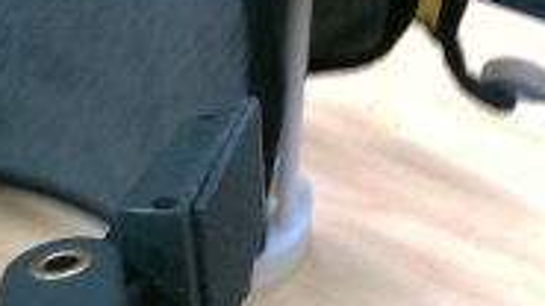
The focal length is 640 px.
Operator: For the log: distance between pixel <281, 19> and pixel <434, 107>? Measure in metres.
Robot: 0.210 metres.
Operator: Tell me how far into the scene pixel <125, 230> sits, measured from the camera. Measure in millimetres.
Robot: 76 millimetres.
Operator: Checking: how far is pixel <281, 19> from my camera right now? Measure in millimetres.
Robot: 172 millimetres.
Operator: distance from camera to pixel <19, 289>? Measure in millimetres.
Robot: 69 millimetres.
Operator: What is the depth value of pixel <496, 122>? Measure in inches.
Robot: 13.9 inches.
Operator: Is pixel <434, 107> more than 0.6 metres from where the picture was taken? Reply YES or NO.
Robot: NO.
